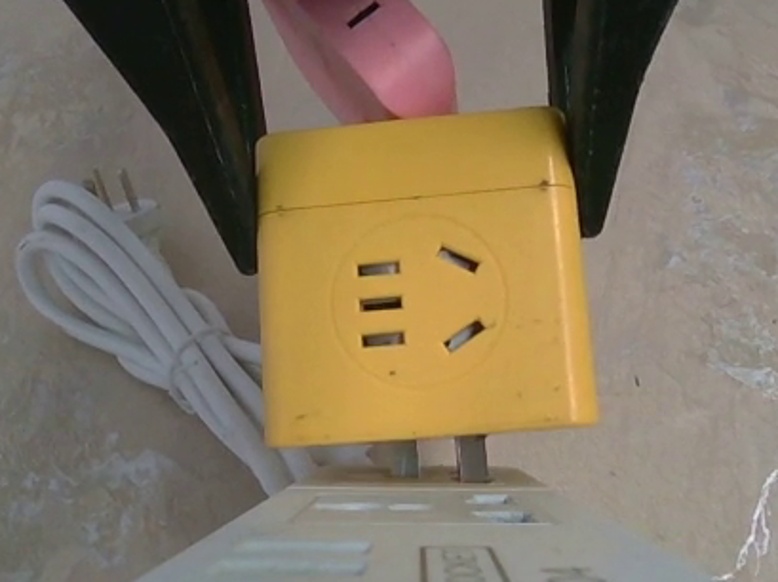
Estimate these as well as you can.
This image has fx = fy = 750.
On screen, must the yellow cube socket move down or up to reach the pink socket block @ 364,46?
Up.
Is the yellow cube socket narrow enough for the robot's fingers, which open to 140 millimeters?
Yep.
